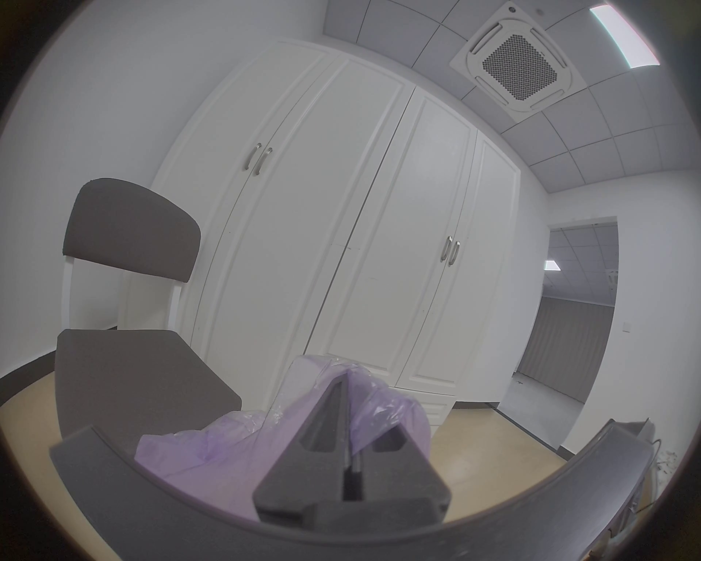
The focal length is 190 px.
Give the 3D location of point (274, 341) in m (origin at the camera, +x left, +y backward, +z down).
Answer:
(0.253, -0.599, 0.204)

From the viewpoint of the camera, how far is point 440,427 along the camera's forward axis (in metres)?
1.138

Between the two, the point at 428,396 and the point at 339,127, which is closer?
the point at 339,127

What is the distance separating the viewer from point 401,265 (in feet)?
2.200

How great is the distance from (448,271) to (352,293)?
0.408m

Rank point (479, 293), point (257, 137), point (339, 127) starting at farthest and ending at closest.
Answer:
point (479, 293)
point (339, 127)
point (257, 137)

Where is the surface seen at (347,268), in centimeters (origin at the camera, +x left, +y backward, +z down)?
(0.8, -63.1, -4.2)

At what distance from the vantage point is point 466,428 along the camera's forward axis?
1.179 metres

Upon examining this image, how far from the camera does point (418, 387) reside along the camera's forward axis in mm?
733

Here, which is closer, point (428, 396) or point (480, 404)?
point (428, 396)

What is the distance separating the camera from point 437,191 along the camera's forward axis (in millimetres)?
682

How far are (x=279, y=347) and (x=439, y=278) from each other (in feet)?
2.135

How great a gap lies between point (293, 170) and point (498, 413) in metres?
2.851

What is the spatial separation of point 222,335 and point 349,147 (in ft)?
2.630

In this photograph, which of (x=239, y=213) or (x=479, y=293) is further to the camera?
(x=479, y=293)

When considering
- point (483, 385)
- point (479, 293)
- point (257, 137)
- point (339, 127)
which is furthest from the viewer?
point (483, 385)

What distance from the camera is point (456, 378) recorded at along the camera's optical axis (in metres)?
0.779

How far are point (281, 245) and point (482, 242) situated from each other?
0.848m

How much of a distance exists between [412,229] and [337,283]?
1.128 ft

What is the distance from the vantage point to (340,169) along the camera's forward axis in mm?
599

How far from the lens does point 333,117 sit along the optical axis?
22.71 inches

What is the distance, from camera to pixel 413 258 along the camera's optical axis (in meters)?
0.679

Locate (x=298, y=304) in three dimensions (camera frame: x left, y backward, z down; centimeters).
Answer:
(16.9, -60.6, 7.5)
